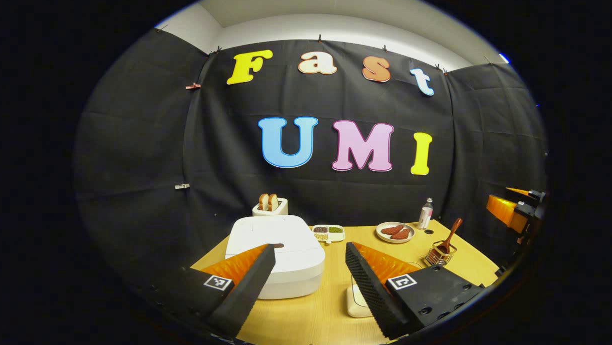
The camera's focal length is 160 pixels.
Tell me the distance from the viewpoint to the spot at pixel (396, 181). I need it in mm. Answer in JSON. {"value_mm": 793}
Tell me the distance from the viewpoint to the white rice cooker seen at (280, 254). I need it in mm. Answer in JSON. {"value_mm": 305}
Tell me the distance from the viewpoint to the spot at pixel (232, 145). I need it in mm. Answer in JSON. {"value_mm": 837}
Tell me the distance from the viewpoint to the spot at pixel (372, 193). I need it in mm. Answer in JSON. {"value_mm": 804}
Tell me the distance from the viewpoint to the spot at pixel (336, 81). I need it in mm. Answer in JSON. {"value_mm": 788}
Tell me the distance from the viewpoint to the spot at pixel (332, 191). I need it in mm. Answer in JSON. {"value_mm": 819}
